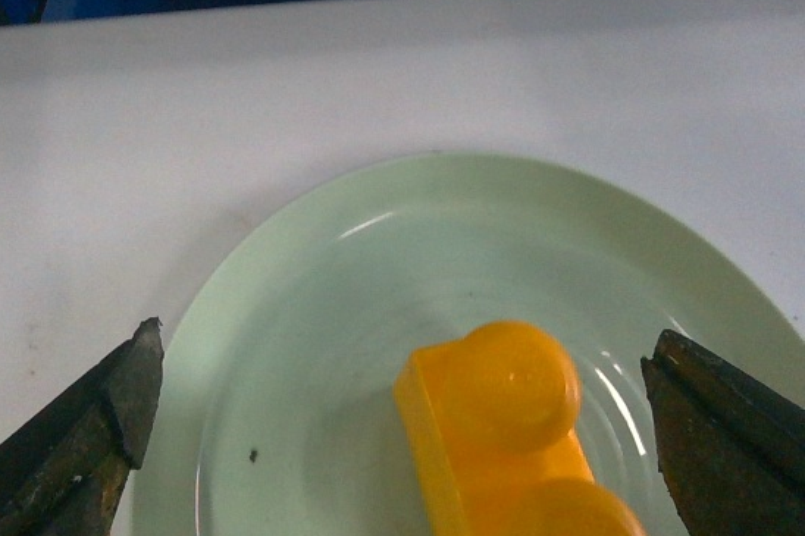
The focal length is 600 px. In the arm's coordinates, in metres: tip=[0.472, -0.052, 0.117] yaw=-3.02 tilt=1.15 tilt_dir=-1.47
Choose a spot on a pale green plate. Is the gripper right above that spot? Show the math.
Pale green plate: at (281, 466)
Spot straight below the gripper: (380, 467)
Gap right in the picture ≈ -0.026 m
Gap up in the picture ≈ 0.000 m
Picture right, in the arm's axes = (cos(yaw), sin(yaw)) = (cos(-3.02), sin(-3.02)) = (-0.993, -0.121)
Picture up, in the arm's axes = (-sin(yaw), cos(yaw)) = (0.121, -0.993)
Move = gap right * picture right + gap up * picture up = -0.026 * (-0.993, -0.121) + 0.000 * (0.121, -0.993) = (0.026, 0.003) m
Target = tip + move = (0.472, -0.052) + (0.026, 0.003) = (0.498, -0.049) m
Length of the move = sqrt(0.026^2 + 0.003^2) = 0.026 m
Lined up (within 0.02 m)? 0.026 >= 0.02, so no
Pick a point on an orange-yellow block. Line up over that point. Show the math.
Orange-yellow block: at (486, 400)
Spot straight below the gripper: (380, 467)
Gap right in the picture ≈ 0.019 m
Gap up in the picture ≈ 0.001 m
Picture right, in the arm's axes = (cos(yaw), sin(yaw)) = (cos(-3.02), sin(-3.02)) = (-0.993, -0.121)
Picture up, in the arm's axes = (-sin(yaw), cos(yaw)) = (0.121, -0.993)
Move = gap right * picture right + gap up * picture up = 0.019 * (-0.993, -0.121) + 0.001 * (0.121, -0.993) = (-0.019, -0.003) m
Target = tip + move = (0.472, -0.052) + (-0.019, -0.003) = (0.453, -0.055) m
Length of the move = sqrt((-0.019)^2 + (-0.003)^2) = 0.019 m
Lined up to begin with (within 0.02 m)? 0.019 < 0.02, so yes
